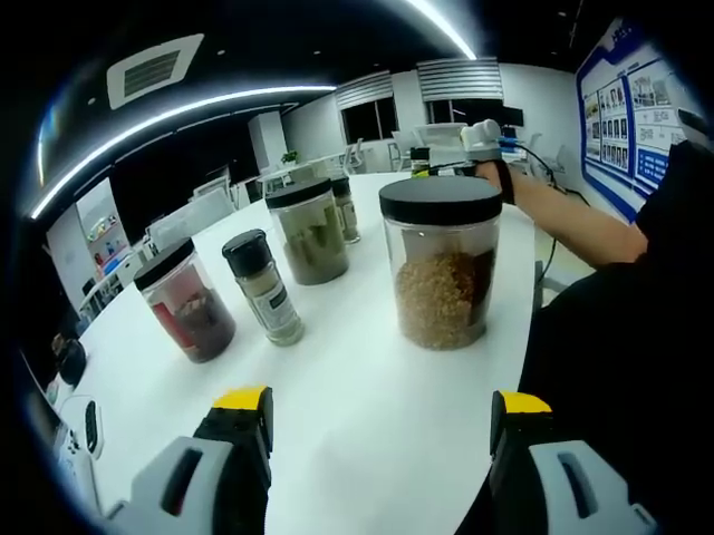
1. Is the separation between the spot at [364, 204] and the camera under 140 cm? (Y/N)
Y.
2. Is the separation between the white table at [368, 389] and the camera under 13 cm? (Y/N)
N.
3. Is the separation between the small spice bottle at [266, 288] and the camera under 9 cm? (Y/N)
N.
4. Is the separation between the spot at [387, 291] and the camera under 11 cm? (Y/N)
N.
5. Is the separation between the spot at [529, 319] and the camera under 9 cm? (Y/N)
N.
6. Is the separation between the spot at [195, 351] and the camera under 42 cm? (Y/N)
Y.
